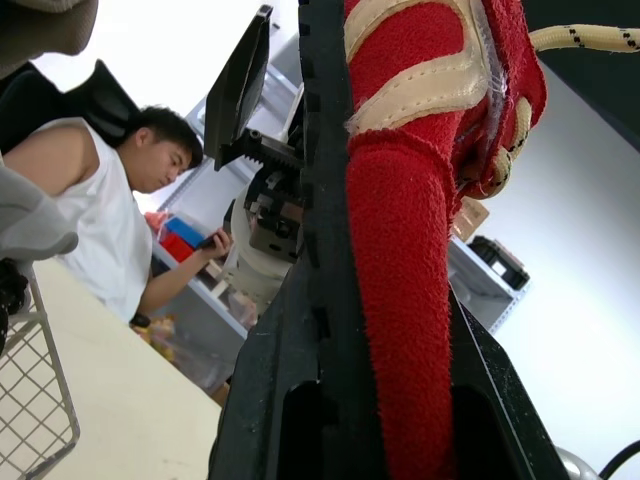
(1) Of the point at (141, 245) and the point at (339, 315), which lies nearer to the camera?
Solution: The point at (339, 315).
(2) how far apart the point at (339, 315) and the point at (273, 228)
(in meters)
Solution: Approx. 0.117 meters.
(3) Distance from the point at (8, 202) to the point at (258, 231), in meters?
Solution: Approx. 0.119 meters.
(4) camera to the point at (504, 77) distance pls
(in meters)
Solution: Approx. 0.077 meters.
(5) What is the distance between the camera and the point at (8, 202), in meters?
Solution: Approx. 0.182 meters.
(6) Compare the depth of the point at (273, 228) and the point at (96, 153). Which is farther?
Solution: The point at (96, 153).
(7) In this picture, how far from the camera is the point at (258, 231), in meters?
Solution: Approx. 0.179 meters.
